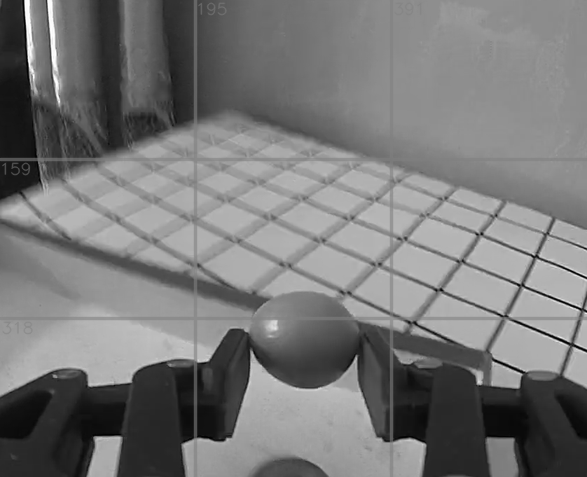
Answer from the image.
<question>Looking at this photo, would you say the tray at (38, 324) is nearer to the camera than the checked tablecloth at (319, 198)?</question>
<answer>Yes.</answer>
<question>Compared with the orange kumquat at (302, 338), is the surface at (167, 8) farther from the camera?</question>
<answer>Yes.</answer>
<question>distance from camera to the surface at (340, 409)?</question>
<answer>Around 247 mm.</answer>
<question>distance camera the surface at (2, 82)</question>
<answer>Around 637 mm.</answer>
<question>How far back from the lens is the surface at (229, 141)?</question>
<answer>Around 532 mm.</answer>
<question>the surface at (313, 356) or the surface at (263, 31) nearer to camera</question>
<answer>The surface at (313, 356).</answer>
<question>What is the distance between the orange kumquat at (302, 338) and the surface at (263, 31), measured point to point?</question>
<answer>Around 491 mm.</answer>
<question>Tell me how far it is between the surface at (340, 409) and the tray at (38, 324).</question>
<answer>Around 184 mm.</answer>
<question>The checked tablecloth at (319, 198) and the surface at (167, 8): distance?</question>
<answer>Around 373 mm.</answer>
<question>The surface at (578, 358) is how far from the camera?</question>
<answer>Around 279 mm.</answer>
